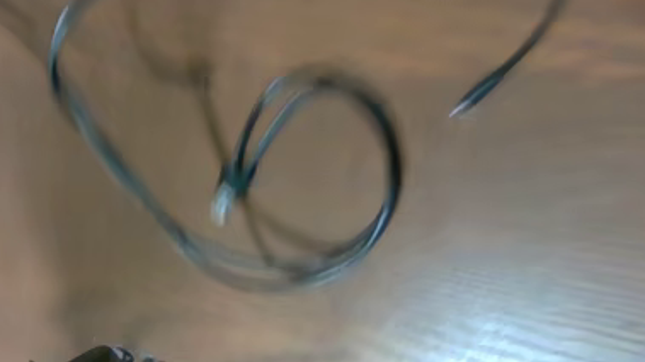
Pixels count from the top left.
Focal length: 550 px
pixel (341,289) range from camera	14.1 in
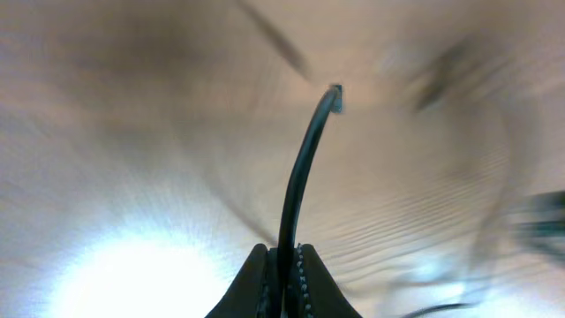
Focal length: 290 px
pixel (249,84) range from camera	9.6 in
